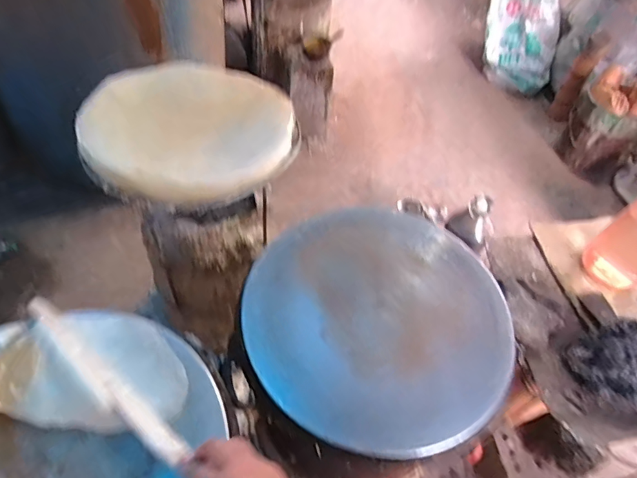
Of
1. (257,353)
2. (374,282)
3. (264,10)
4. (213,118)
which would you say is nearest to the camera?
(257,353)

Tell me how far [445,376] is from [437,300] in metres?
0.11

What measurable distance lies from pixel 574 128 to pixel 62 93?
2.29 metres

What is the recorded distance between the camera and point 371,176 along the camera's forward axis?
2.13 metres

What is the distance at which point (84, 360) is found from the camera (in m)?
0.50

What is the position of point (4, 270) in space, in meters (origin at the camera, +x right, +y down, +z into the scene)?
(-1.076, 0.107, 1.530)

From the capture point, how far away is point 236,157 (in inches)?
29.76

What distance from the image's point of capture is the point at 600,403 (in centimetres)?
68.7

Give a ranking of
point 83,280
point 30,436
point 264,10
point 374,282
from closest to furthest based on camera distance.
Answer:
point 30,436 < point 374,282 < point 83,280 < point 264,10

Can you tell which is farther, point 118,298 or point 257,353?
point 118,298

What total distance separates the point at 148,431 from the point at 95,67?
1350 mm

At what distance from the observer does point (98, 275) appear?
5.361 feet

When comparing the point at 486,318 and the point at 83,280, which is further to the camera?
the point at 83,280

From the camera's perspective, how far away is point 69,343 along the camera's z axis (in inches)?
20.26

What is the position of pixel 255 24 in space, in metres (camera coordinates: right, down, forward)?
(-0.310, -1.052, 2.189)

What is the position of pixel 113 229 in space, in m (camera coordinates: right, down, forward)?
(-0.778, -0.036, 1.698)

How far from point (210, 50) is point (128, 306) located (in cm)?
98.2

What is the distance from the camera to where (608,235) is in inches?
33.16

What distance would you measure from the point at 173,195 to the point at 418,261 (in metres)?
0.40

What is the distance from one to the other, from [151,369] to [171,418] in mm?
65

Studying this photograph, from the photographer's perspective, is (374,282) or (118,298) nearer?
(374,282)

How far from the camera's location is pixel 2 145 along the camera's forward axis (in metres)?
1.67

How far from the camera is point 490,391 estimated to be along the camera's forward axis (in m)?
0.56
